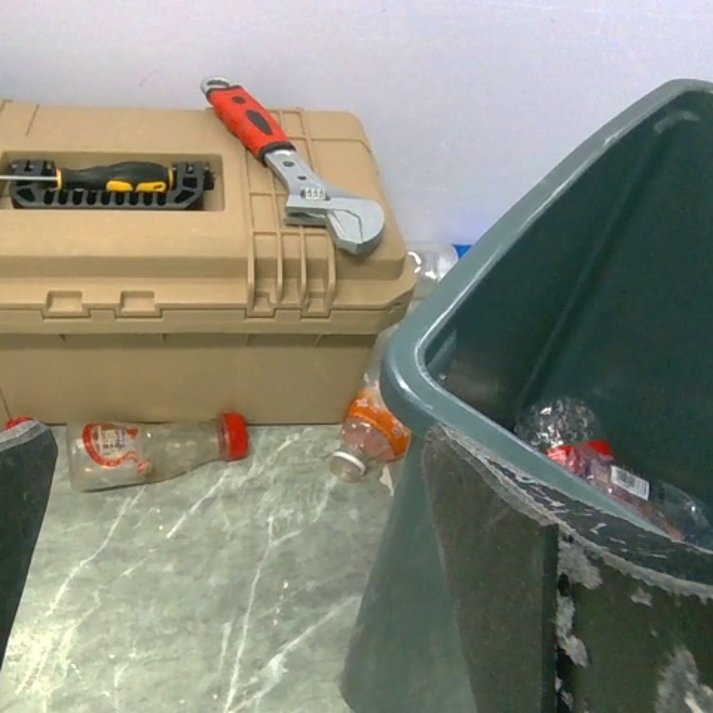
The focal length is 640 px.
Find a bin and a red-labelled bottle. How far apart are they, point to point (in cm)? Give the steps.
Bin: pixel (673, 290), depth ≈ 40.4 cm
Red-labelled bottle: pixel (122, 453), depth ≈ 50.7 cm
Gap in the image plane ≈ 39.0 cm
Depth gap = 50.7 - 40.4 = 10.3 cm
Straight-line distance = sqrt(gap in the image plane^2 + depth gap^2) = sqrt(39.0^2 + 10.3^2) = 40.3 cm
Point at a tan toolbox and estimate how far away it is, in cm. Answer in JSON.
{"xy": [57, 315], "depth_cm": 43.8}
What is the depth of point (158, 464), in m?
0.53
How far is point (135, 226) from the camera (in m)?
0.44
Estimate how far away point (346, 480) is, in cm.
56.5
